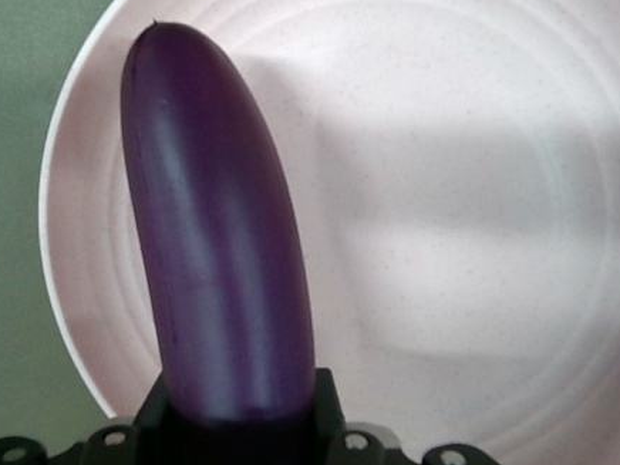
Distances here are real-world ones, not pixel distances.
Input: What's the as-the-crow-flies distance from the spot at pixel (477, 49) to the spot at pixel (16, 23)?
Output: 14.7 cm
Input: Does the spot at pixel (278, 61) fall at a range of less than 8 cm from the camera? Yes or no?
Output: no
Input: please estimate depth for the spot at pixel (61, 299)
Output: 16.5 cm
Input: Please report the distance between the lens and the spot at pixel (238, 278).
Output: 11.8 cm
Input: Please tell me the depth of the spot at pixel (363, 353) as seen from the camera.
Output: 18.5 cm
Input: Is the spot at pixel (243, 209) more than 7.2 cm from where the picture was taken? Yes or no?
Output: yes
